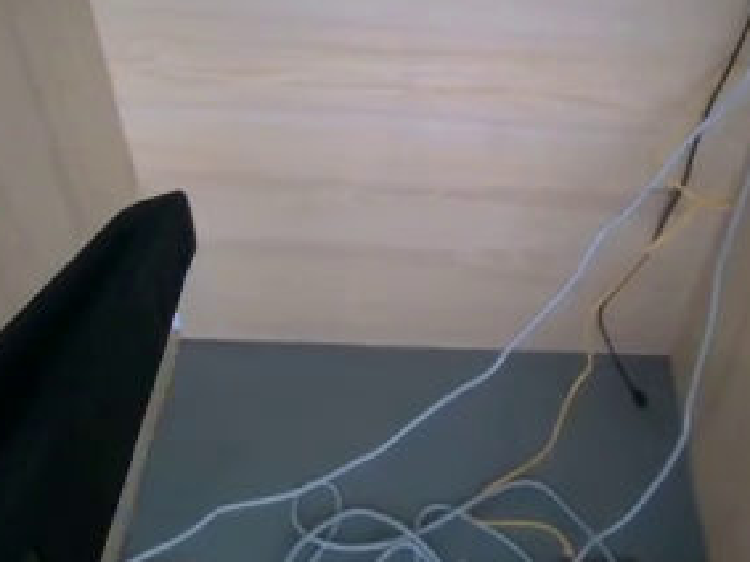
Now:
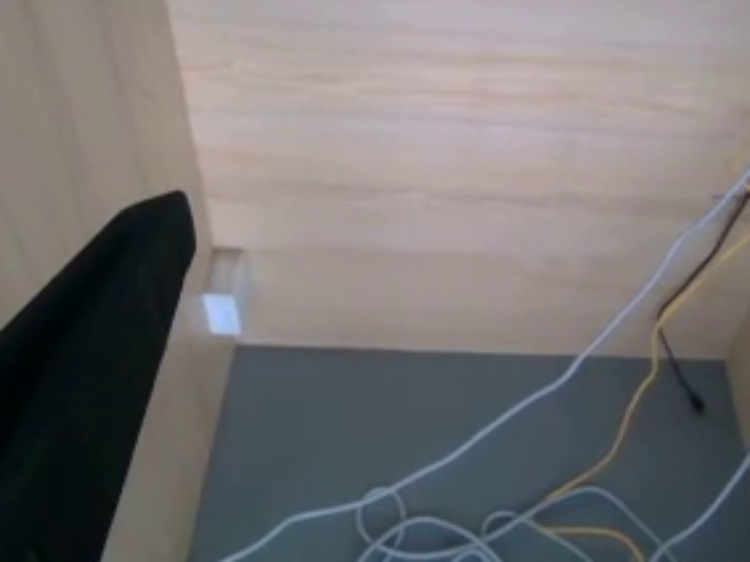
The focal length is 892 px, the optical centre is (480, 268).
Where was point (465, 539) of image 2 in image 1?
[398, 532]
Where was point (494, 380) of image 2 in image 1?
[423, 373]
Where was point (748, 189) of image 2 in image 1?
[676, 183]
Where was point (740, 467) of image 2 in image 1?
[670, 459]
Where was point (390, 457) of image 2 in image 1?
[328, 450]
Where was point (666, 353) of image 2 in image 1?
[606, 348]
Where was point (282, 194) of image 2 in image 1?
[214, 187]
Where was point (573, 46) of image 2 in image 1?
[494, 38]
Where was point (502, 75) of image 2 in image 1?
[425, 68]
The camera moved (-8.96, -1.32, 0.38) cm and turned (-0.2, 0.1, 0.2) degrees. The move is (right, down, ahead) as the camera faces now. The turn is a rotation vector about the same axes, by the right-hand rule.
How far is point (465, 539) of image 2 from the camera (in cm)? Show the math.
In image 1: (398, 532)
Lens distortion: small
With the camera's turn undone = (398, 532) rotated by (0.2, -0.1, -0.2) degrees = (397, 529)
Parallax in x = 397 - 465 = -68 px
Pixels from centre = 397 - 480 = -83 px
Depth = (focal length · move right - pixels from centre · move ahead) / parallax = (892 · (-8.96) - (-83) · 0.38) / (-68) = (-7992.32 - (-31.54)) / (-68) = -7960.78 / (-68) = 117.1 cm
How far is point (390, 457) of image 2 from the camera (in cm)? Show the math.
In image 1: (328, 450)
Lens distortion: small
With the camera's turn undone = (328, 450) rotated by (0.2, -0.1, -0.2) degrees = (327, 447)
Parallax in x = 327 - 390 = -63 px
Pixels from centre = 327 - 480 = -153 px
Depth = (focal length · move right - pixels from centre · move ahead) / parallax = (892 · (-8.96) - (-153) · 0.38) / (-63) = (-7992.32 - (-58.14)) / (-63) = -7934.18 / (-63) = 125.9 cm
